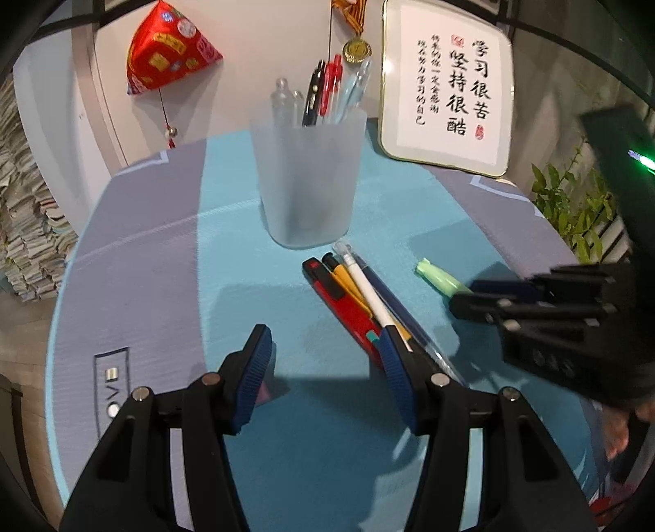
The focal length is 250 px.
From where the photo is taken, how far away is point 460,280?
175 mm

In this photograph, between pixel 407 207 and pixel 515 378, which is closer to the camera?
pixel 515 378

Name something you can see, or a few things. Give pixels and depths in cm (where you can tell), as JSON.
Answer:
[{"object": "framed calligraphy plaque", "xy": [446, 90], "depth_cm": 22.7}, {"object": "frosted pen cup", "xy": [307, 180], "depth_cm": 14.0}, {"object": "red hanging ornament", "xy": [168, 53]}, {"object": "medal", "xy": [357, 49]}]

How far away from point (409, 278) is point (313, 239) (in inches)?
2.95

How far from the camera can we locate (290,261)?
0.18m

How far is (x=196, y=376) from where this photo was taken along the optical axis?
0.12 meters

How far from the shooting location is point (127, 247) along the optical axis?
0.18m

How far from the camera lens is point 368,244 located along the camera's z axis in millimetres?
193

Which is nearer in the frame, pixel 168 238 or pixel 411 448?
pixel 411 448

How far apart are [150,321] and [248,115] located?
1.670 ft

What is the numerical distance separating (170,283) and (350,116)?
171mm

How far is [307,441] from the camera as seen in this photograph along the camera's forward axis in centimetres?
10.8

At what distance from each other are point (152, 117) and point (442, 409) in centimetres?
65.7

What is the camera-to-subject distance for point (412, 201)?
0.751 ft

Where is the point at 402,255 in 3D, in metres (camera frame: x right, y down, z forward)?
(0.056, -0.009, 0.188)

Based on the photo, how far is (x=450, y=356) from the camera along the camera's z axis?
139 millimetres

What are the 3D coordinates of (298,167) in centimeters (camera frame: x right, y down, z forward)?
(-1.7, -5.5, 13.1)

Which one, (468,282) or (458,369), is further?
(468,282)
